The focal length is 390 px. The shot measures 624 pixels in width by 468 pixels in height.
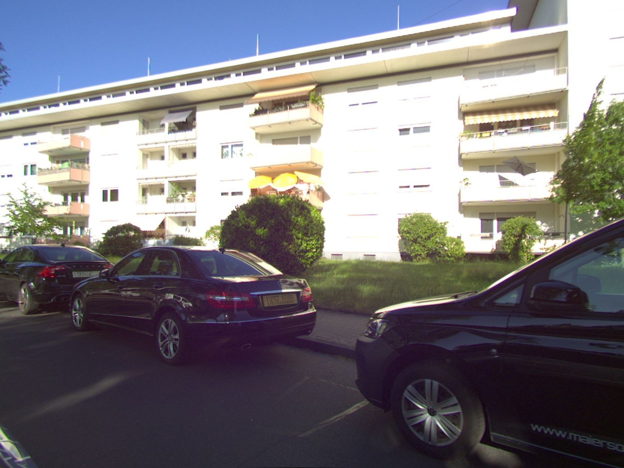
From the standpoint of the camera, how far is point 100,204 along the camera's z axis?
107 feet

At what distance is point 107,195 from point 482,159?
30.7 meters

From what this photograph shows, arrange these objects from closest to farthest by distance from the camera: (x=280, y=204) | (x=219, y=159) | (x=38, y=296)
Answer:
(x=38, y=296) < (x=280, y=204) < (x=219, y=159)

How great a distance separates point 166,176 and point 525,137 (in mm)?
24728

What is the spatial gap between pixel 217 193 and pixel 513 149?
19.6 meters

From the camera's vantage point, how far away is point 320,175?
87.5ft

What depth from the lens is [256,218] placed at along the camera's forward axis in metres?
12.0

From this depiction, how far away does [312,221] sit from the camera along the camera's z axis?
1258 cm

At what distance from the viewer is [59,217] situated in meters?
33.9

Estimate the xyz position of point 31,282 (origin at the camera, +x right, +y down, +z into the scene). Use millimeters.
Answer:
(-5660, 946, 7675)

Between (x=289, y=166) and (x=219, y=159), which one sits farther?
(x=219, y=159)

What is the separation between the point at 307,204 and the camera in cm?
1307

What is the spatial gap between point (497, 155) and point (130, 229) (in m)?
23.4

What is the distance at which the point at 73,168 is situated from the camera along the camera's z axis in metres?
31.9

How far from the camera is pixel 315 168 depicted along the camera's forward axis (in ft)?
87.4

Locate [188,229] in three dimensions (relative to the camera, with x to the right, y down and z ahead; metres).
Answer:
(-9.52, -0.32, 29.64)

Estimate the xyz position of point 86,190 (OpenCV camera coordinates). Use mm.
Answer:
(-19935, -3714, 33710)

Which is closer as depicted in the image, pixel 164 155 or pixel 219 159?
pixel 219 159

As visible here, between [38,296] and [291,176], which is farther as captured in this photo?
[291,176]

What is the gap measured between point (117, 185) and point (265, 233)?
2546 cm

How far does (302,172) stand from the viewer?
89.2ft

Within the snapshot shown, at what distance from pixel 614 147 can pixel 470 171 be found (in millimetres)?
7842

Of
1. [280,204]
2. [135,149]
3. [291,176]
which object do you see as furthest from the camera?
[135,149]
